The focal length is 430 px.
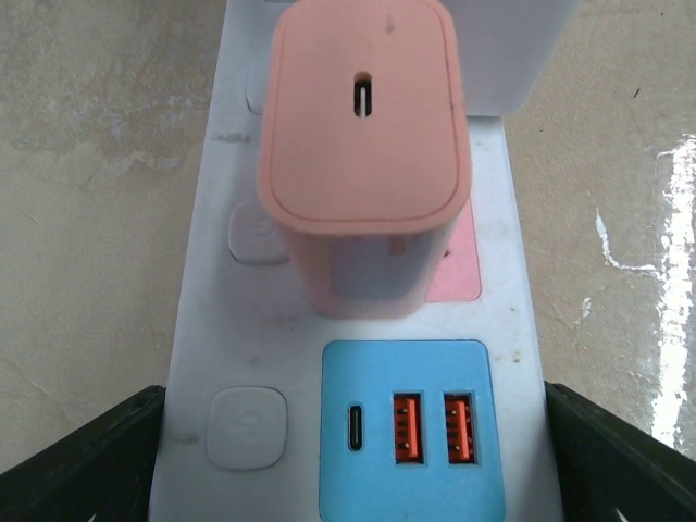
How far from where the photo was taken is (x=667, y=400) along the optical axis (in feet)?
0.45

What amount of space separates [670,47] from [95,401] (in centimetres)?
27.7

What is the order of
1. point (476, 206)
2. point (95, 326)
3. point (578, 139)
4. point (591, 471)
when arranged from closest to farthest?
1. point (591, 471)
2. point (476, 206)
3. point (578, 139)
4. point (95, 326)

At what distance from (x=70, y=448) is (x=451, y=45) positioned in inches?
3.31

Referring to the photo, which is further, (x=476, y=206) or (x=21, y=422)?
(x=21, y=422)

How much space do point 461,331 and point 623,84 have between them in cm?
14.4

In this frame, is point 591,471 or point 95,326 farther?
point 95,326

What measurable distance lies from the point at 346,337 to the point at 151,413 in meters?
0.04

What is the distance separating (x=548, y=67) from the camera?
0.17 metres

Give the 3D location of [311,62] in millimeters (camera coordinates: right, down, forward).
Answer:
(-5, -29, 61)

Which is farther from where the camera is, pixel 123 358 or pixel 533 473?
pixel 123 358

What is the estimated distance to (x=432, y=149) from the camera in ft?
0.18

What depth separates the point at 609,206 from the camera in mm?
157

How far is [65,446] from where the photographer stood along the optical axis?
0.07 m

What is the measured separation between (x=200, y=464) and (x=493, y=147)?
95 mm

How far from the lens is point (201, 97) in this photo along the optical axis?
0.21 meters

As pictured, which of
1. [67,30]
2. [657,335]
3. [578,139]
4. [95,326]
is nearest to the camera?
[657,335]

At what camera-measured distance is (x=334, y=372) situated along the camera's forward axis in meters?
0.09

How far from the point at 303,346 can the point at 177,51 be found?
0.20 m

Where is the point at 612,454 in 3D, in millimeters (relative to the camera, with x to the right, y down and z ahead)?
(41, 29, 65)

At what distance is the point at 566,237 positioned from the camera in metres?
0.16

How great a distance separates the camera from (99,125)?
0.22m

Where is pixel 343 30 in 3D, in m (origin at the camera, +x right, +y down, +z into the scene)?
(-0.001, -0.035, 0.063)
